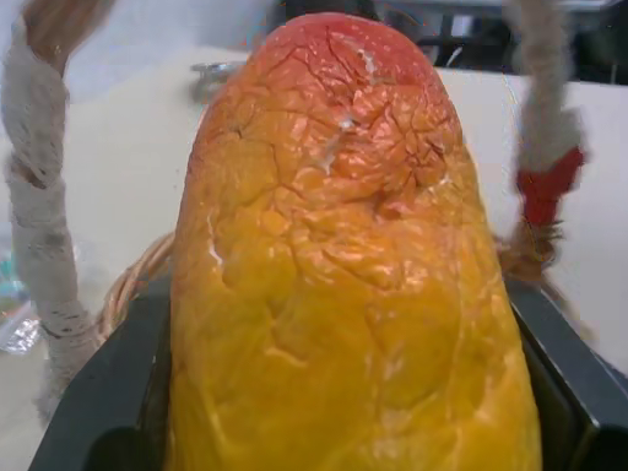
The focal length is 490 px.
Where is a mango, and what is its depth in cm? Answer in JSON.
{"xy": [352, 302], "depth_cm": 5.6}
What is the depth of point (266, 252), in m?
0.059
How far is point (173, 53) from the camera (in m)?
0.874
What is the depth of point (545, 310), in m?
0.070
